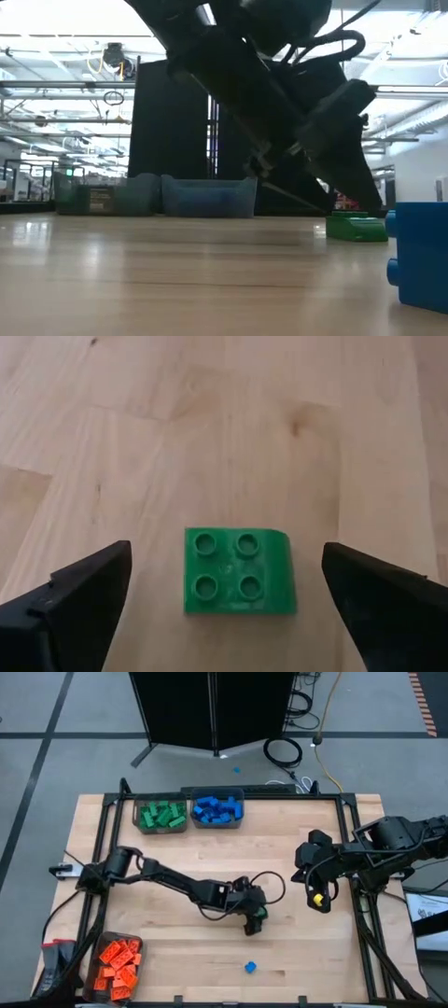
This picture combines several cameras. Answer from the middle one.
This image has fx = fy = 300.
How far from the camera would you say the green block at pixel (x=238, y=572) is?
The green block at pixel (x=238, y=572) is at a depth of 11.7 cm.
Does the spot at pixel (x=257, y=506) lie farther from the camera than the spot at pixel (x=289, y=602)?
yep
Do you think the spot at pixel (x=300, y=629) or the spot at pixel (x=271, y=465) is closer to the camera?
Between the spot at pixel (x=300, y=629) and the spot at pixel (x=271, y=465), the one closer to the camera is the spot at pixel (x=300, y=629).
